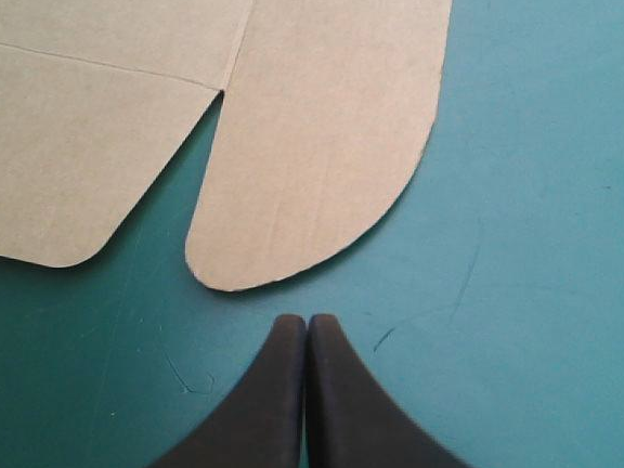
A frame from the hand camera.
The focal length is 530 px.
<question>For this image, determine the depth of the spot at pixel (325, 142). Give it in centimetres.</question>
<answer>23.2 centimetres.</answer>
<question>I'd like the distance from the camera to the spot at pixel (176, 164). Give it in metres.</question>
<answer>0.231 metres.</answer>
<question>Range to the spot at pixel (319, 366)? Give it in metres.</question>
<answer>0.095 metres.</answer>
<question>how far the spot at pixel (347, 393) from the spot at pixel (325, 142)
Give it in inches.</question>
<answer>6.3 inches.</answer>
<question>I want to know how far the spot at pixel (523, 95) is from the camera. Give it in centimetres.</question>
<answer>23.6 centimetres.</answer>
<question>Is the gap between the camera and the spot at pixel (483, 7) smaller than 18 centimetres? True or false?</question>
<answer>False.</answer>
